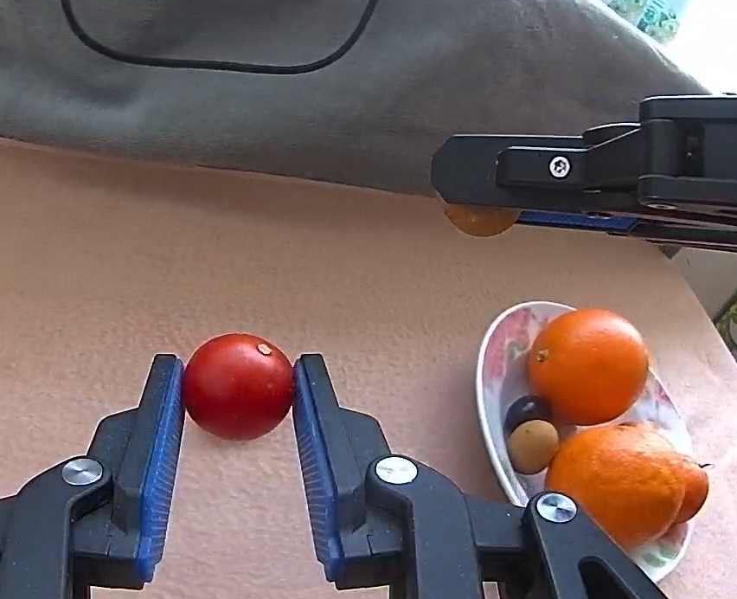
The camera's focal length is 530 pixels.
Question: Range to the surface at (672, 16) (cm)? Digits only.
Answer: 51.4

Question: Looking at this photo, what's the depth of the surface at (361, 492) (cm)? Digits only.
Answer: 8.1

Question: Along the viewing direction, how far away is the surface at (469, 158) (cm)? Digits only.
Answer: 13.8

